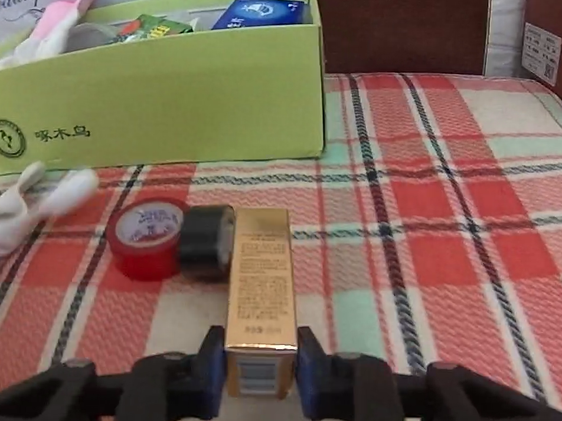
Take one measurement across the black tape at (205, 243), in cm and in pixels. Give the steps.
Physical size ≈ 3.3 cm
Edge pixels: (202, 275), (209, 206)
Apparent size = √((209 - 202)² + (275 - 206)²) = 69 px
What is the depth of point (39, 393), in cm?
7.6
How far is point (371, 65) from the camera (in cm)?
40.7
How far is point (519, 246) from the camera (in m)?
0.206
